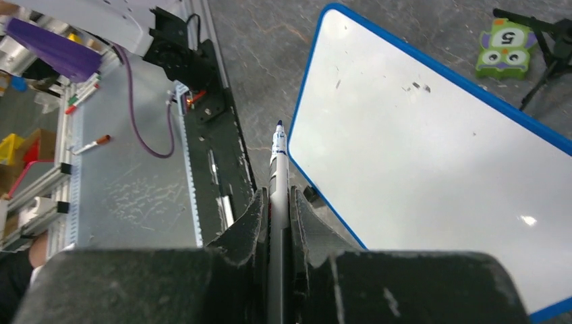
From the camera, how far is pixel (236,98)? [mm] 539 millimeters
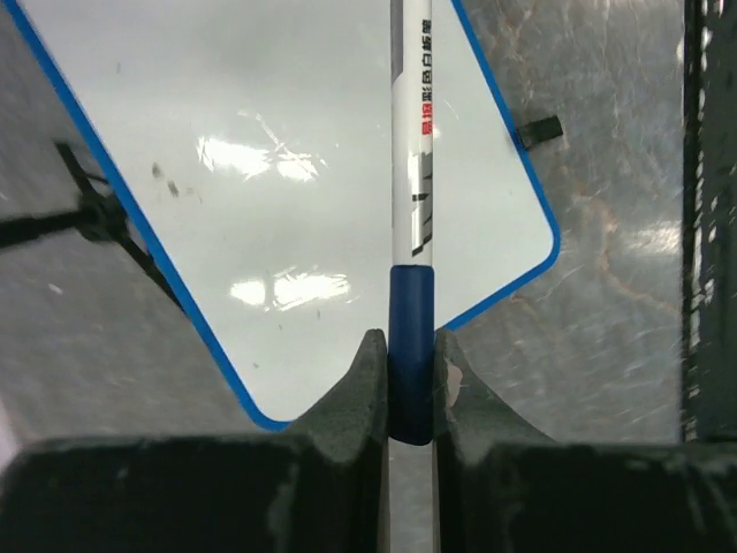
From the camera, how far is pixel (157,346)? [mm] 492 millimeters
